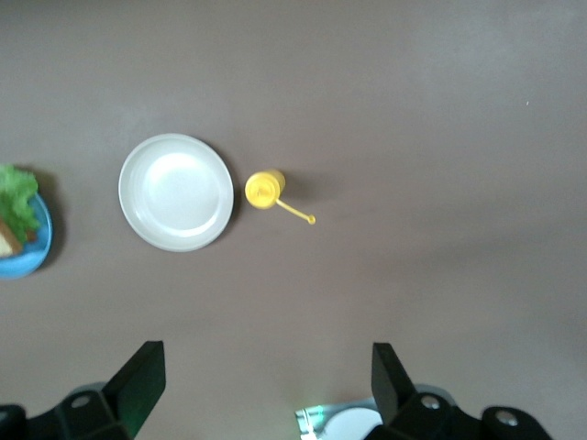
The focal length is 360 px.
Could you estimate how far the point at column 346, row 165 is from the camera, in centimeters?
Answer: 61
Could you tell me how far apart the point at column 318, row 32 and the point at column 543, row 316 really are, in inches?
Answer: 26
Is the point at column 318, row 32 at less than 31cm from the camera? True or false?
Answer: False
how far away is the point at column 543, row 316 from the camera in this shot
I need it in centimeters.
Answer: 66
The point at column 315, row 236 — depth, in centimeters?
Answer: 64
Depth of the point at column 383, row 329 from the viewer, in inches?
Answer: 26
